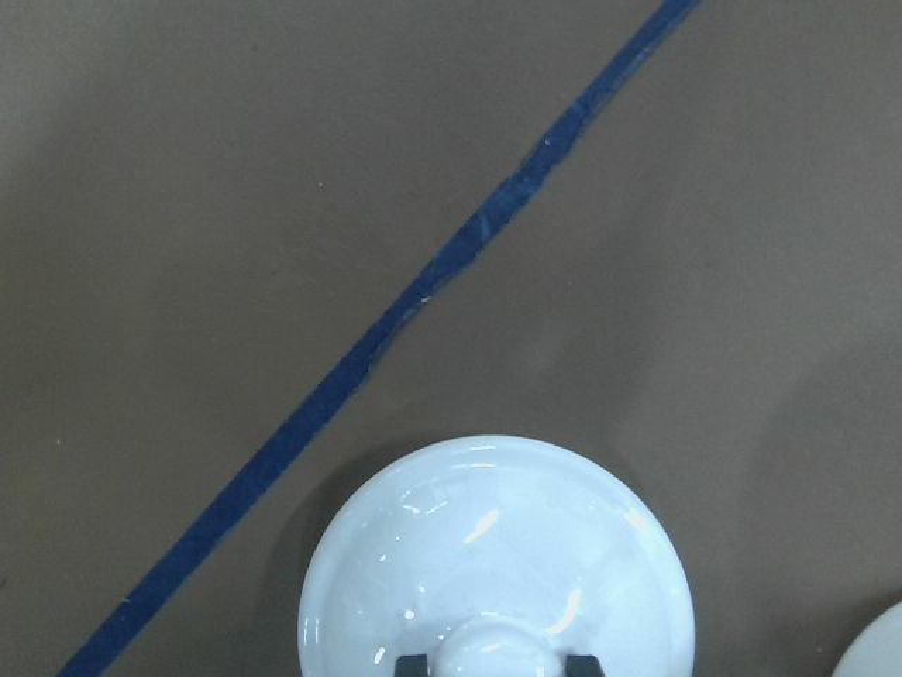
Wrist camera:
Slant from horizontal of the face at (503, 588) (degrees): 17
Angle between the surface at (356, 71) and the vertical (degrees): 90
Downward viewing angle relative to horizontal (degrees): 89
